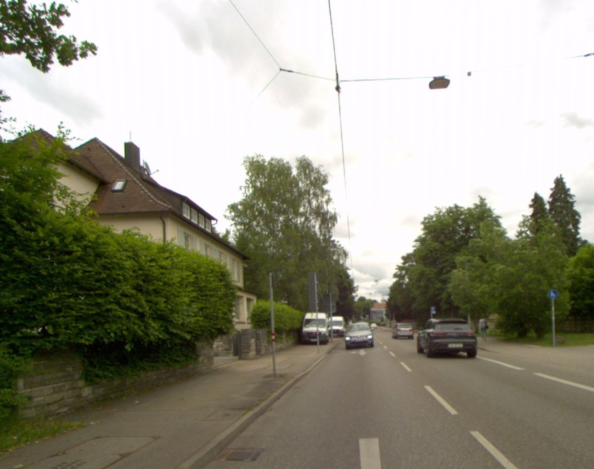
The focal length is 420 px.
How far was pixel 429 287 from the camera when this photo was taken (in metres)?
55.9

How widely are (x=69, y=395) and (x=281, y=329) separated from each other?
773 inches

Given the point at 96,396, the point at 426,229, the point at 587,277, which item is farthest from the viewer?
the point at 426,229

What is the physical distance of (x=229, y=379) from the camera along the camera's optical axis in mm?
12520

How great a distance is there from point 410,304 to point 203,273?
6882 cm

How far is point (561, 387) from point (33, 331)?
31.2ft

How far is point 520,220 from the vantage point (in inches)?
971

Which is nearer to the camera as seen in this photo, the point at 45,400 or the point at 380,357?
the point at 45,400

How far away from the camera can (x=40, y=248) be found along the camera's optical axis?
23.4 ft

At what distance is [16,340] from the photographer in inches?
262

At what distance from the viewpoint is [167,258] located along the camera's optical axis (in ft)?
35.2

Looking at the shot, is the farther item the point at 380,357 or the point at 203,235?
the point at 203,235

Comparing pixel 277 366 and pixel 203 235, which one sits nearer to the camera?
pixel 277 366

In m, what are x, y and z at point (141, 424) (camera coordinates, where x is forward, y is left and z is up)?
(6.89, 2.53, -3.11)

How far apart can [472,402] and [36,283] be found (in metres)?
7.17

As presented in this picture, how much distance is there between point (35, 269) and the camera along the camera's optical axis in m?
6.97

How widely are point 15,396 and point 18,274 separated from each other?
71.0 inches

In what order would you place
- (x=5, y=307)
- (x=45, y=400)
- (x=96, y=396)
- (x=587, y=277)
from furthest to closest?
(x=587, y=277) → (x=96, y=396) → (x=45, y=400) → (x=5, y=307)

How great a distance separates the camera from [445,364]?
12.4 m

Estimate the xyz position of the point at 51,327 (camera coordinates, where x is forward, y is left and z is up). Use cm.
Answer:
(700, 371, -149)

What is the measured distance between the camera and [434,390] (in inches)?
317

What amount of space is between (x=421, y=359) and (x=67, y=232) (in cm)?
1121

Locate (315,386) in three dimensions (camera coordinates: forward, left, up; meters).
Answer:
(11.03, -0.51, -4.10)
